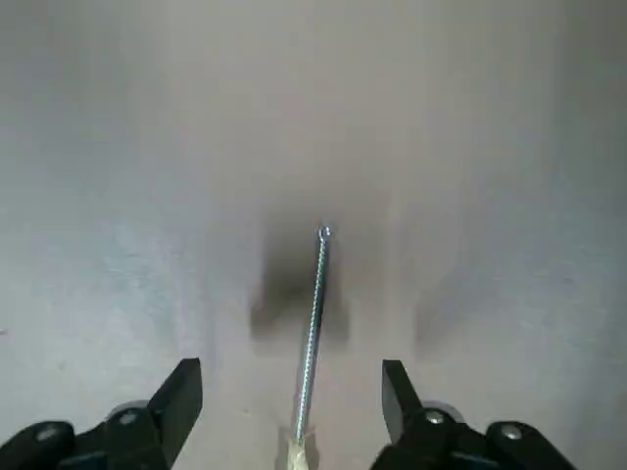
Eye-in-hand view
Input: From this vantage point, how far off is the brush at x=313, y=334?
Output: 17.7 centimetres
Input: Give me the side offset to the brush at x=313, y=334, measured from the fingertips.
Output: 0.8 centimetres right
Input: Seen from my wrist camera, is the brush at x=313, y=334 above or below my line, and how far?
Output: 0.7 centimetres up
